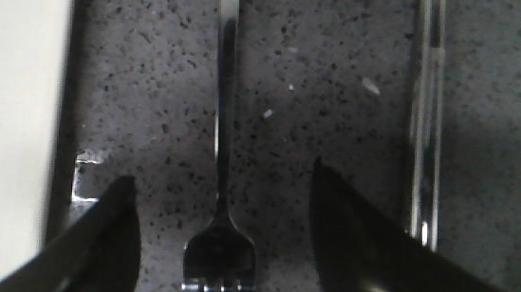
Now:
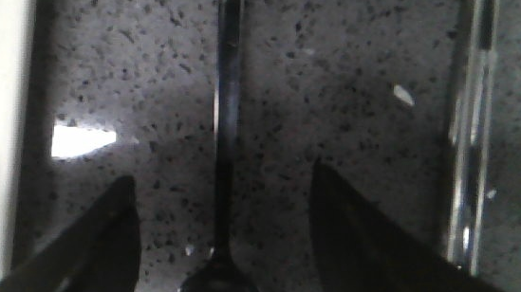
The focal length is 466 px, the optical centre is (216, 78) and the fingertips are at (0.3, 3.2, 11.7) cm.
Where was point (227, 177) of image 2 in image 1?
[226, 154]
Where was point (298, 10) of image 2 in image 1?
[283, 16]
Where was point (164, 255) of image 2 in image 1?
[174, 221]
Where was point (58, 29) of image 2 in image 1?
[89, 32]
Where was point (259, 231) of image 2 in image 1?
[253, 201]
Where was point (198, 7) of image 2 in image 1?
[203, 13]
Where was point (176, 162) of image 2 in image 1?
[184, 141]
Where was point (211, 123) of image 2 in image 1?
[212, 109]
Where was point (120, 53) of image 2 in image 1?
[139, 51]
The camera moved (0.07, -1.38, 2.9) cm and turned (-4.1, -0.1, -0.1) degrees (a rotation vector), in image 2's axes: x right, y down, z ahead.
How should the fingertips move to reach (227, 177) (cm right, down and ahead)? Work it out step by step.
Match in image 1: (226, 154)
Lens distortion: small
With the camera's turn undone = (226, 154) rotated by (4.1, 0.1, 0.1) degrees = (227, 120)
Disparity in y = 120 - 177 = -57 px
Pixels from centre = 120 - 78 = 42 px
Depth = (focal length × move down - pixels from centre × move ahead) / disparity = (466 × (-1.38) - 42 × 2.9) / (-57) = (-643.08 - 121.8) / (-57) = -764.88 / (-57) = 13.4 cm
Right of the camera = (x - centre x) × depth / focal length = (227 - 216) × 13.4 / 466 = 0.3 cm
Down from the camera = (y - centre y) × depth / focal length = (177 - 78) × 13.4 / 466 = 2.8 cm
From the fingertips = (right, down, depth) - fingertips = (0.3, 2.8, 13.4) - (0.3, 3.2, 11.7) = (0.0, -0.4, 1.7) cm
Is that point where the fingertips would close? no
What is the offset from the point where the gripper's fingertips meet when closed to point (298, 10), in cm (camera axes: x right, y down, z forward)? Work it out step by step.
Match in image 1: (283, 16)
Lens distortion: small
With the camera's turn undone = (283, 16) rotated by (4.1, 0.1, 0.1) degrees = (285, -18)
Disparity in y = -18 - 10 = -28 px
Pixels from centre = -18 - 78 = -96 px
Depth = (focal length × move down - pixels from centre × move ahead) / disparity = (466 × (-1.38) - (-96) × 2.9) / (-28) = (-643.08 - (-278.4)) / (-28) = -364.68 / (-28) = 13.0 cm
Right of the camera = (x - centre x) × depth / focal length = (298 - 216) × 13.0 / 466 = 2.3 cm
Down from the camera = (y - centre y) × depth / focal length = (10 - 78) × 13.0 / 466 = -1.9 cm
From the fingertips = (right, down, depth) - fingertips = (2.3, -1.9, 13.0) - (0.3, 3.2, 11.7) = (2.0, -5.1, 1.3) cm
Is that point where the fingertips would close? no
